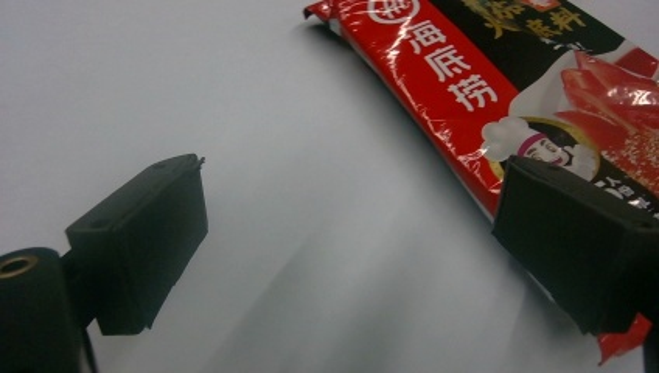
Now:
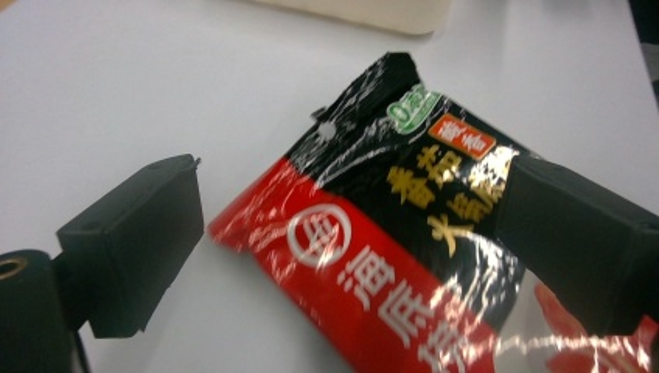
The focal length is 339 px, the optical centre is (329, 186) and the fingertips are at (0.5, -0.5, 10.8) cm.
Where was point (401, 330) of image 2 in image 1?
[440, 71]
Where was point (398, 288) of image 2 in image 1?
[446, 47]
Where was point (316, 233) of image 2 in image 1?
[391, 6]
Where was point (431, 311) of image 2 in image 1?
[468, 66]
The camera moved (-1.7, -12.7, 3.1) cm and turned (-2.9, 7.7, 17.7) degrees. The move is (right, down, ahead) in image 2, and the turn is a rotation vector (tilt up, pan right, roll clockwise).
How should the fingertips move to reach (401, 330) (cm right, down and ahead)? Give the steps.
Match in image 1: (440, 71)
Lens distortion: small
Corrected for the turn = (440, 71) rotated by (2.9, -7.7, -17.7) degrees = (352, 34)
Parallax in y = 34 - 330 = -296 px
Pixels from centre = 34 - 186 = -152 px
Depth = (focal length · move down - pixels from centre · move ahead) / parallax = (339 · (-12.7) - (-152) · 3.1) / (-296) = (-4305.3 - (-471.2)) / (-296) = -3834.1 / (-296) = 13.0 cm
Right of the camera = (x - centre x) · depth / focal length = (401 - 329) · 13.0 / 339 = 2.8 cm
Down from the camera = (y - centre y) · depth / focal length = (330 - 186) · 13.0 / 339 = 5.5 cm
Offset = (right, down, depth) - fingertips = (2.8, 5.5, 13.0) - (0.5, -0.5, 10.8) = (2.3, 6.0, 2.2) cm
Would closing now pinch that exact spot? no
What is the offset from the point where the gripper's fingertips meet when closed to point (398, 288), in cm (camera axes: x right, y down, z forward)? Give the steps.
Match in image 1: (446, 47)
Lens distortion: small
Corrected for the turn = (446, 47) rotated by (2.9, -7.7, -17.7) degrees = (350, 9)
Parallax in y = 9 - 288 = -279 px
Pixels from centre = 9 - 186 = -177 px
Depth = (focal length · move down - pixels from centre · move ahead) / parallax = (339 · (-12.7) - (-177) · 3.1) / (-279) = (-4305.3 - (-548.7)) / (-279) = -3756.6 / (-279) = 13.5 cm
Right of the camera = (x - centre x) · depth / focal length = (398 - 329) · 13.5 / 339 = 2.7 cm
Down from the camera = (y - centre y) · depth / focal length = (288 - 186) · 13.5 / 339 = 4.1 cm
Offset = (right, down, depth) - fingertips = (2.7, 4.1, 13.5) - (0.5, -0.5, 10.8) = (2.2, 4.6, 2.7) cm
Would closing now pinch that exact spot? no
